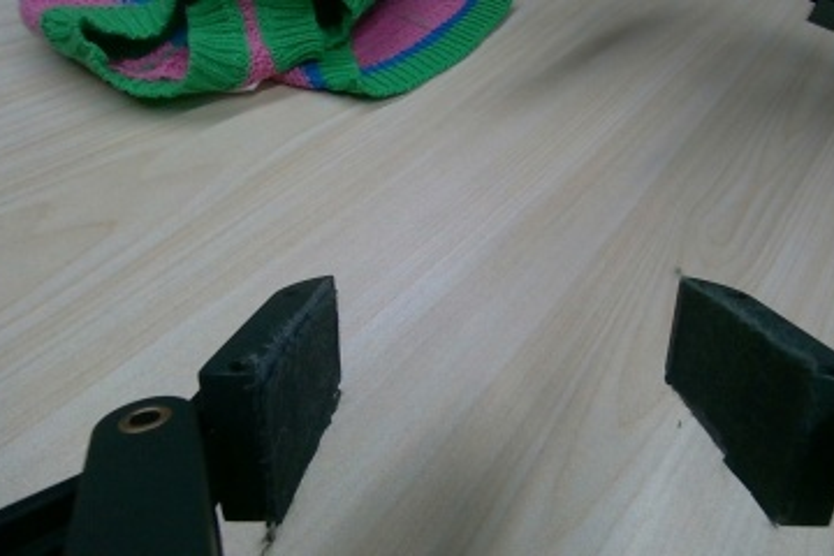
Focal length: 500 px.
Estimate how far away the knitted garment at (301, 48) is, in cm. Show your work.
Physical size ≈ 18.1 cm
Opposite edges: (54, 48), (473, 48)
Size in the image = 473 - 54 = 419 px
Distance from the camera = focal length * physical size / size in the image = 500 * 18.1 / 419 = 21.6 cm
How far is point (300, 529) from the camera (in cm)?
12.1
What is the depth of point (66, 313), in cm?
14.5
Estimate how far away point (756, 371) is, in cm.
7.5
